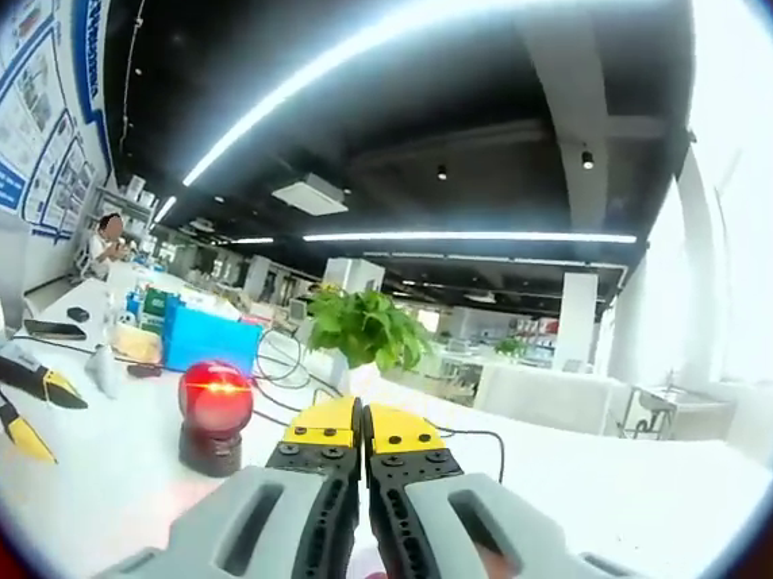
**Would the plant at pixel (366, 327) go between two walls 0.091 meters apart? Answer in JSON.**
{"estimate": false}

**Estimate, in the real 3D scene, the distance from the plant at pixel (366, 327) to the scanner at pixel (214, 415). [meters] Answer in JSON.**
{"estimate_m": 0.501}

**Can you see whether the scanner at pixel (214, 415) or the blue box at pixel (208, 338) is farther from the camera? Answer in JSON.**
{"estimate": "blue box"}

